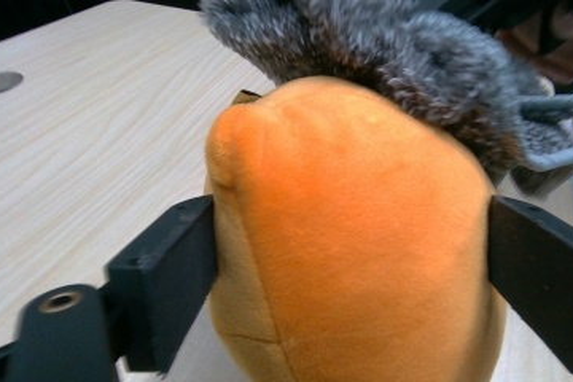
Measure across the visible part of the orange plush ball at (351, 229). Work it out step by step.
True size ≈ 6.9 cm
Edge pixels: (217, 229), (486, 229)
Apparent size = 486 − 217 = 269 px
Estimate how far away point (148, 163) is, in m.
0.256
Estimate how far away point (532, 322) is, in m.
0.077
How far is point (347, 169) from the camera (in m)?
0.081
